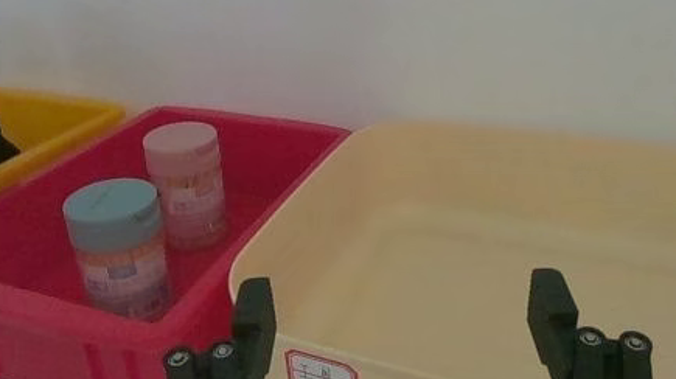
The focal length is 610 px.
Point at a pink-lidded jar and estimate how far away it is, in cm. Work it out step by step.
Location: (179, 149)
Edges: (177, 122), (195, 247)
Span in the image = √((195 − 177)² + (247 − 122)²) = 126 px
Actual span ≈ 8.8 cm
Depth = focal length × actual span / span in the image = 610 × 8.8 / 126 = 42.6 cm
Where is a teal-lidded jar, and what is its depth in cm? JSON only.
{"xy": [114, 215], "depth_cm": 32.2}
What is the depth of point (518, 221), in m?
0.457
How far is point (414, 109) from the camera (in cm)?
46.0
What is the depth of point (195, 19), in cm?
47.7
